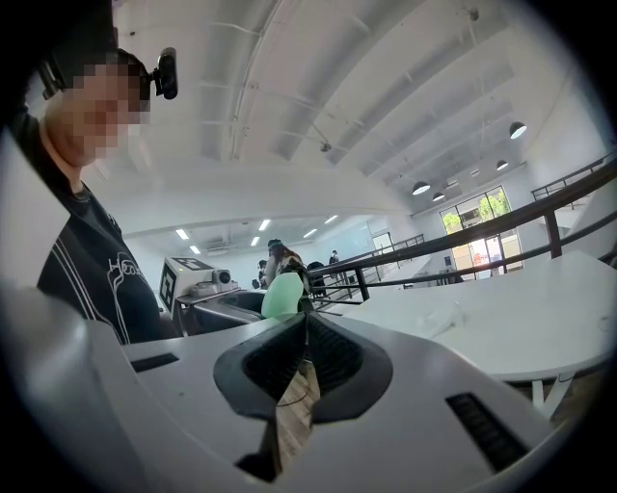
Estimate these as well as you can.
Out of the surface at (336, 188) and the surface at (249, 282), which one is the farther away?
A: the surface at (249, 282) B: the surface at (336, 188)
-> A
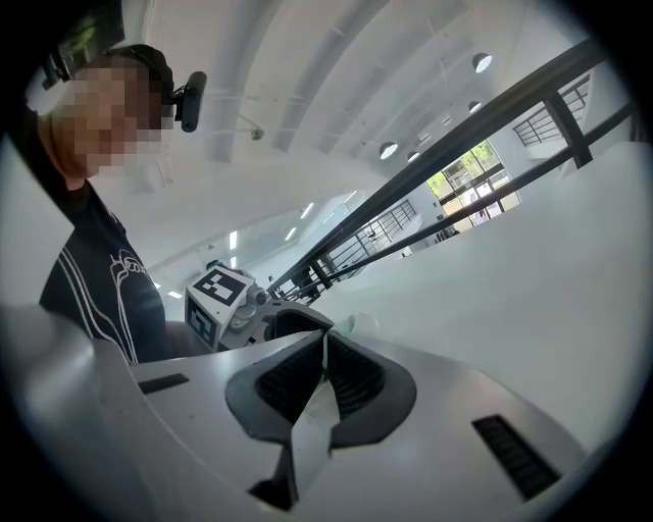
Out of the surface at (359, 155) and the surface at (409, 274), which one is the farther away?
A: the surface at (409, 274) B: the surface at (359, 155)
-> B
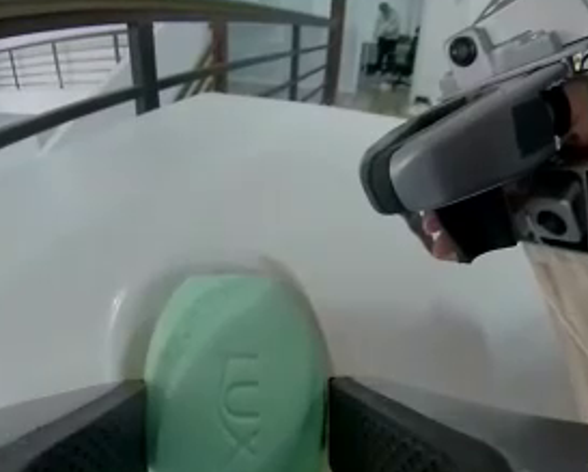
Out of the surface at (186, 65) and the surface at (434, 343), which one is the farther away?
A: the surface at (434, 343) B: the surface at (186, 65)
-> B
